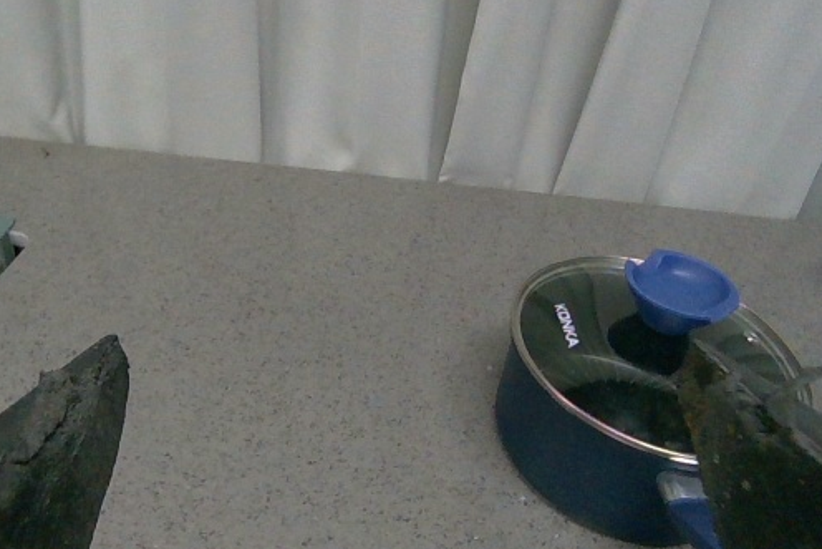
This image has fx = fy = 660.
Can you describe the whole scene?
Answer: A speckled grey countertop fills most of the view, with a white or light grey curtain hanging behind it. A dark blue pot with a glass lid and a blue knob stands on the right side. Two dark, worn gripper fingers reach in from the lower left and lower right, and the one on the right overlaps the pot.
What's the camera's distance to the pot at [587, 453]? Reply in plain English.
Answer: It's about 0.351 m away.
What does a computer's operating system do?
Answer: It manages the computer's hardware and lets other programs run.
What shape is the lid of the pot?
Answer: The lid is round.
In the eye-in-hand camera, how far vertically is the pot at [587, 453] from the gripper's approach line? Reply in plain English.
Answer: Estimate: 0.207 m down.
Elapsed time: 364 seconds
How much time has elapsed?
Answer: 364 seconds have elapsed.
Which way is the pot at [587, 453] from the fingertips, left or right, and how far? Reply in plain English.
Answer: My estimate is 0.123 m right.
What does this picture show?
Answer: A dark blue cooking pot with a glass lid sits on a speckled grey surface in front of a pale curtain, with two dark gripper fingers at the edges of the view.
